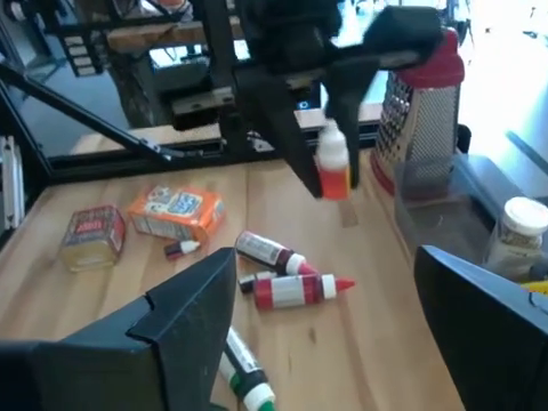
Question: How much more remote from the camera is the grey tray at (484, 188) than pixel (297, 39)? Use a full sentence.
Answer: The difference in camera distance, the grey tray at (484, 188) minus pixel (297, 39), is 298 mm.

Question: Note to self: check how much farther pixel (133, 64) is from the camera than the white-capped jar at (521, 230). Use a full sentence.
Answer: Along the optical axis, pixel (133, 64) is offset behind the white-capped jar at (521, 230) by 1205 mm.

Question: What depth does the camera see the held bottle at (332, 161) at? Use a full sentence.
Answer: From where the picture was taken, the held bottle at (332, 161) is about 208 mm away.

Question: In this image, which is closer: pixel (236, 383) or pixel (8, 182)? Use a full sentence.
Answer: Comparing pixel (236, 383) with pixel (8, 182), the nearer to the camera is pixel (236, 383).

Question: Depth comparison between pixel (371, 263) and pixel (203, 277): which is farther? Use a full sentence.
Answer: Measured from the camera, the farther of pixel (371, 263) and pixel (203, 277) is pixel (371, 263).

